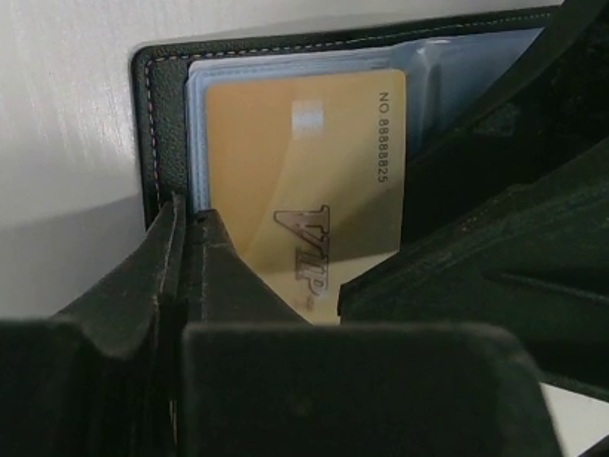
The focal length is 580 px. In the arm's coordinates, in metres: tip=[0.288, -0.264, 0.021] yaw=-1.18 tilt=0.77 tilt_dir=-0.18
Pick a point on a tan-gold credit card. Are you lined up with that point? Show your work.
Tan-gold credit card: at (303, 150)
Where the gripper would land if lowered vertically: (188, 214)
Error right in the image ≈ 0.026 m
Error up in the image ≈ 0.018 m
Image right, in the arm's axes = (cos(yaw), sin(yaw)) = (cos(-1.18), sin(-1.18)) = (0.381, -0.925)
Image up, in the arm's axes = (-sin(yaw), cos(yaw)) = (0.925, 0.381)
Move = error right * image right + error up * image up = 0.026 * (0.381, -0.925) + 0.018 * (0.925, 0.381) = (0.027, -0.017) m
New position = tip + move = (0.288, -0.264) + (0.027, -0.017) = (0.315, -0.281) m
Distance to move = sqrt(0.027^2 + (-0.017)^2) = 0.032 m
Lined up (within 0.02 m)? 0.032 >= 0.02, so no
